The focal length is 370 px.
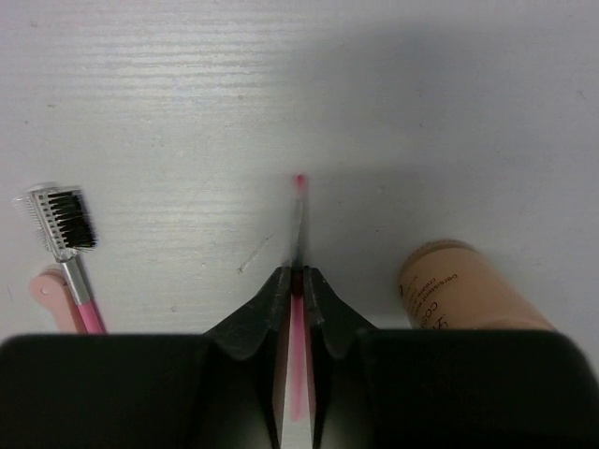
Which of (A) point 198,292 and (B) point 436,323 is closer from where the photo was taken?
(B) point 436,323

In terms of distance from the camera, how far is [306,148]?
0.438 ft

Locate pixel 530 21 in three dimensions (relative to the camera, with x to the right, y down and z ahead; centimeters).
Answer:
(7.5, -6.5, 11.7)

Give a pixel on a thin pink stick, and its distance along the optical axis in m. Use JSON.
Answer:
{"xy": [299, 201], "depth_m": 0.140}

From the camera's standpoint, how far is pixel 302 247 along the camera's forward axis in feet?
0.482

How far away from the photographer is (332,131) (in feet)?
0.431

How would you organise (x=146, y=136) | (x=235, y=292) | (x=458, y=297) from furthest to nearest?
1. (x=235, y=292)
2. (x=146, y=136)
3. (x=458, y=297)

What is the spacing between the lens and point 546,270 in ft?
0.486

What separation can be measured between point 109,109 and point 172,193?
3.6cm

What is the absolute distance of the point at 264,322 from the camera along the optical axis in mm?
89

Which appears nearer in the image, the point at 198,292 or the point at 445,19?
the point at 445,19

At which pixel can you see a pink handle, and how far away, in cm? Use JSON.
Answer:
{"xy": [89, 315], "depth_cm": 15.8}

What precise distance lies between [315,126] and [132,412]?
4.50 inches

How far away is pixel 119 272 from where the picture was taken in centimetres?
15.3

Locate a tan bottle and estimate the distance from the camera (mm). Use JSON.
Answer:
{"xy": [457, 290], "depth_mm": 113}

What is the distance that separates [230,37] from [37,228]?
0.352ft

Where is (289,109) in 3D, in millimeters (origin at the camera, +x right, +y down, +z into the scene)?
(-2, -40, 129)

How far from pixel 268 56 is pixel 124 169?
2.66 inches

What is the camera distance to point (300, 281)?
14.7 cm

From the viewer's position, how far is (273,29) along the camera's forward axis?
0.120 metres
